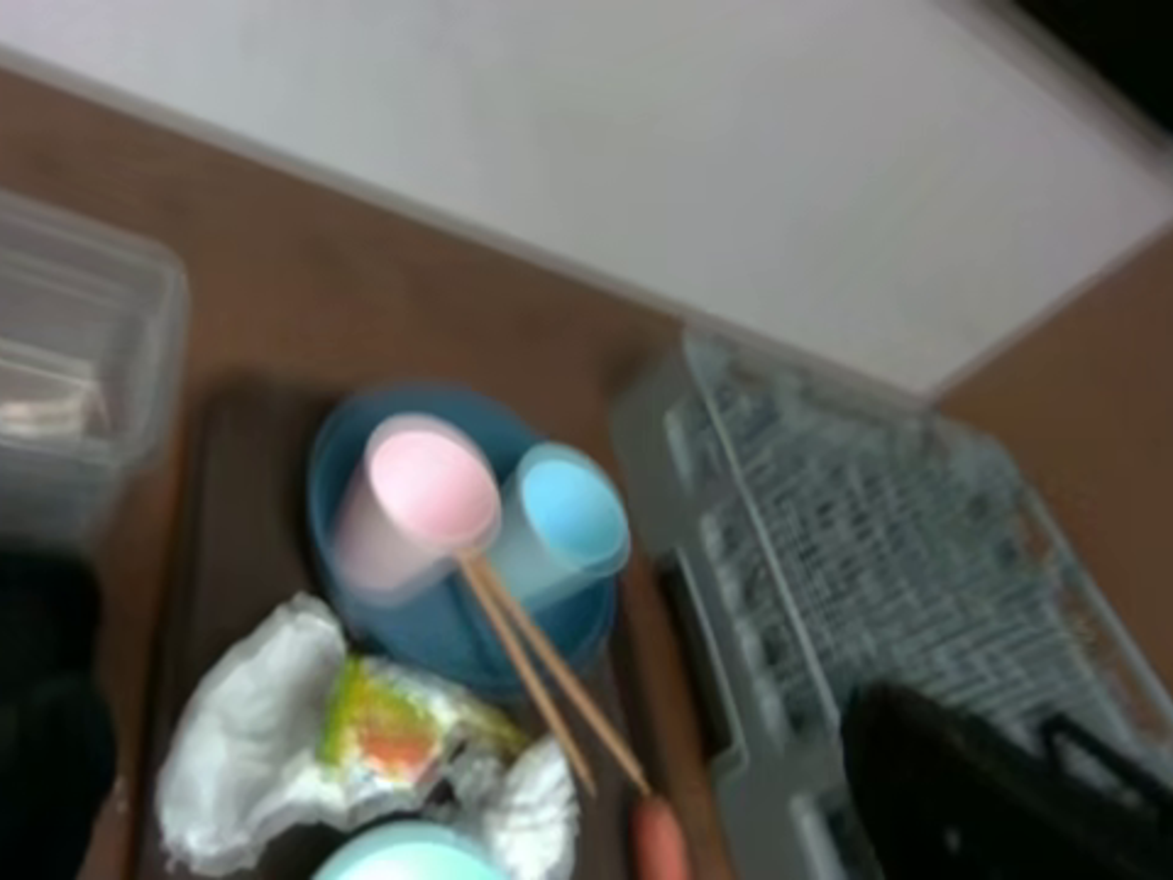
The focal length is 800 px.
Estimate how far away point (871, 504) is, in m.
0.725
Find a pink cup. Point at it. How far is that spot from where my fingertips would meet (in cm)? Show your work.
Where the fingertips would meet: at (469, 722), depth ≈ 9.5 cm
Pink cup: at (382, 536), depth ≈ 39.9 cm
Ahead = object depth - fingertip depth = 39.9 - 9.5 = 30.4 cm
Right of the fingertips ≈ -4.7 cm
Down from the fingertips ≈ 1.4 cm
Total distance = √(ahead² + right² + down²) = √(30.4² + (-4.7)² + 1.4²) = 30.8 cm
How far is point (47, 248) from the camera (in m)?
0.382
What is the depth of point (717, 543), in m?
0.554
